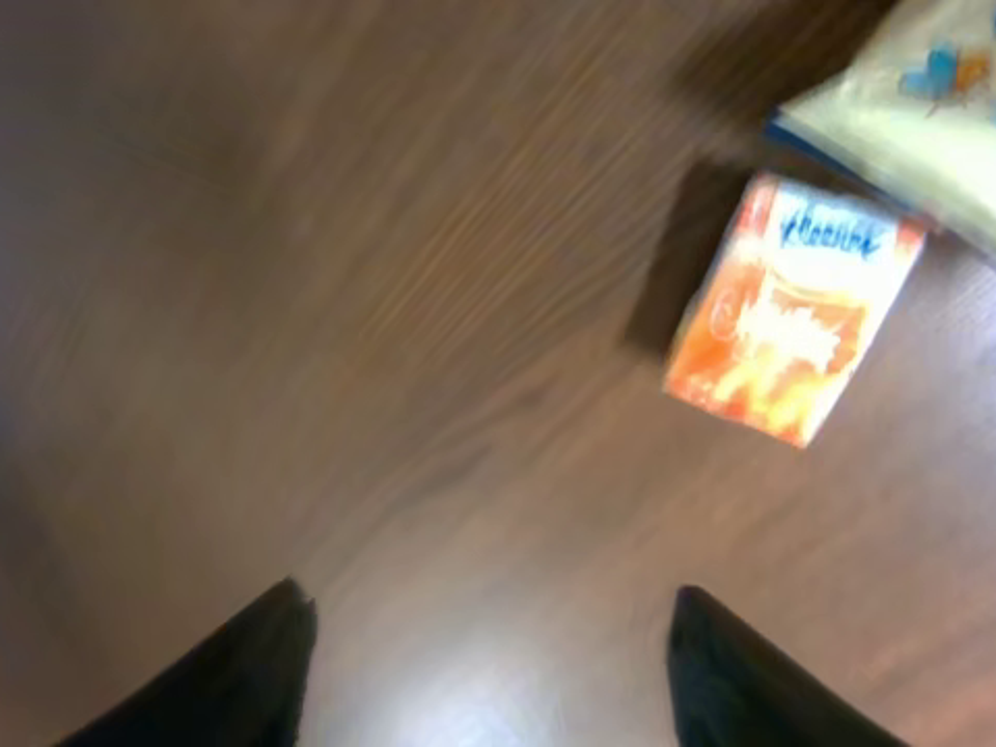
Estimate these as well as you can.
Measured against the claw, the orange Kleenex tissue pack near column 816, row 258 lies right.
Along where the gripper points, the separation between its tips and the orange Kleenex tissue pack is 0.128 m.
